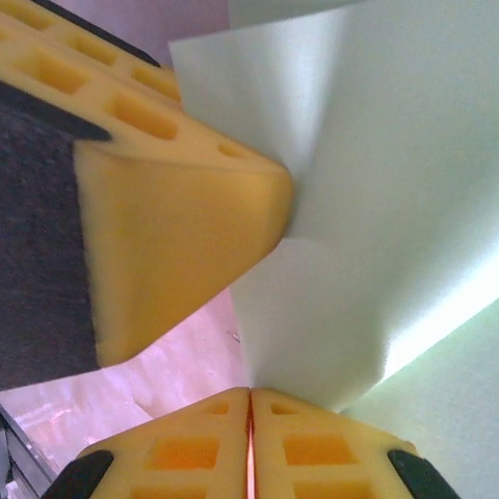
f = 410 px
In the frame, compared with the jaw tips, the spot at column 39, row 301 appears higher.
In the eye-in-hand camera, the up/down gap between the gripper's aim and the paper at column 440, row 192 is 0.055 m up.
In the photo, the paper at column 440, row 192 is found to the right of the gripper.
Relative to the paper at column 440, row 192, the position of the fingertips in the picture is lower.
